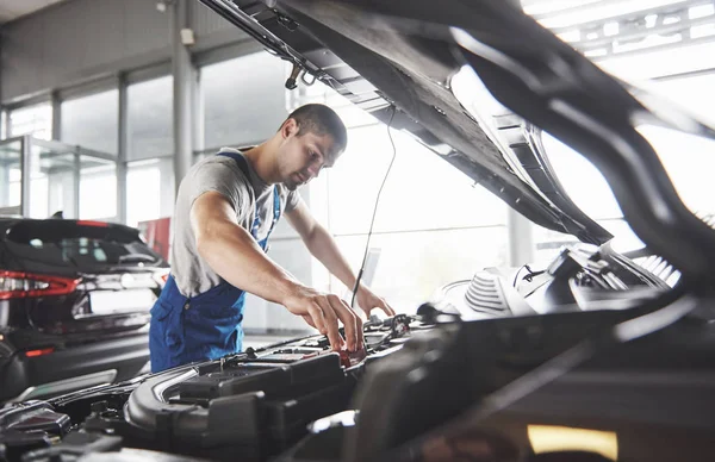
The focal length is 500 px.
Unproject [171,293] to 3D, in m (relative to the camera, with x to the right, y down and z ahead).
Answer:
(-0.70, 0.23, 1.86)

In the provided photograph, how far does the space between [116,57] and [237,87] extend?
210 centimetres

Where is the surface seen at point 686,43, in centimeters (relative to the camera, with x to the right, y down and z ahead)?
(159, -90, 240)

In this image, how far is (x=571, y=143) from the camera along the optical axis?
2.18 ft

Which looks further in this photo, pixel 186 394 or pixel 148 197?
pixel 148 197

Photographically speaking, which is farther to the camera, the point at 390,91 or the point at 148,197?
the point at 148,197

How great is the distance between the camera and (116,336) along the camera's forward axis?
9.16 ft

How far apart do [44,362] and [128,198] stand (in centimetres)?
557

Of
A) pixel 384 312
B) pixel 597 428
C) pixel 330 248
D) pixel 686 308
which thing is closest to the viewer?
pixel 597 428

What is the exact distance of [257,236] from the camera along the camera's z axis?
206 cm

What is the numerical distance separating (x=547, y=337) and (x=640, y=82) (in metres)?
0.36

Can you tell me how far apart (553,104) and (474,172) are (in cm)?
115

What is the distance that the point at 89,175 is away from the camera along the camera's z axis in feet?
24.7

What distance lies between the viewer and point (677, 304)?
0.69 m

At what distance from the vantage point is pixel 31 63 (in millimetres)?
8102

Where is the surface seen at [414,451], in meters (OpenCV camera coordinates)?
(0.05, 0.20, 0.46)

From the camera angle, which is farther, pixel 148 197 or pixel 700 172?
pixel 148 197

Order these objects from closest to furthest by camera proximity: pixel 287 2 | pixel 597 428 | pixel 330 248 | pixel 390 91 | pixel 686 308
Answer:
pixel 597 428 < pixel 686 308 < pixel 287 2 < pixel 390 91 < pixel 330 248

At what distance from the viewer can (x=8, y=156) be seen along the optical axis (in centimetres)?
683

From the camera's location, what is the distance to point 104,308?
2.76 meters

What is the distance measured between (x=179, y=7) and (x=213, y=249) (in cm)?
616

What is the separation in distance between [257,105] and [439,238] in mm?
2913

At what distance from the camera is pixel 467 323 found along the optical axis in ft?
2.12
